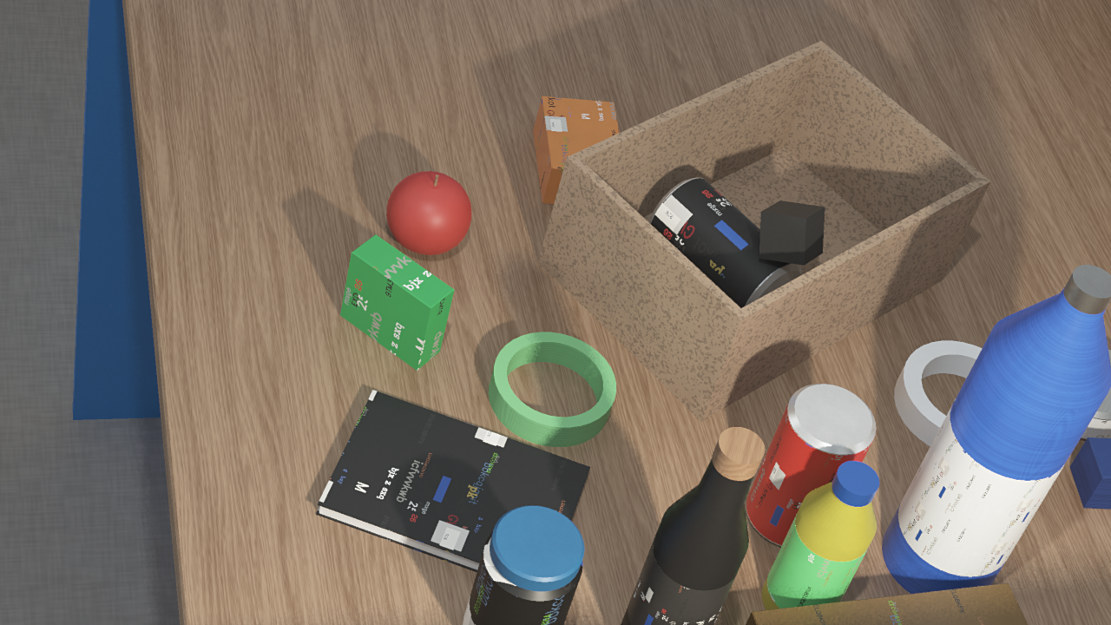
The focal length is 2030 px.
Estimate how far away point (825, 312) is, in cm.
162.1
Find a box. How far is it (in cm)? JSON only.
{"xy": [396, 302], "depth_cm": 154.4}
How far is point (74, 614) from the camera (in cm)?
245.0
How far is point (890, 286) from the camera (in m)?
1.686
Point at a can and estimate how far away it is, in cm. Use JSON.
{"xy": [719, 241], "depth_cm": 165.0}
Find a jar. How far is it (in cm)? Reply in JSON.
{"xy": [527, 569], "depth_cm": 132.8}
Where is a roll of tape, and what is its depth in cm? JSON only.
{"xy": [537, 421], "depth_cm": 153.2}
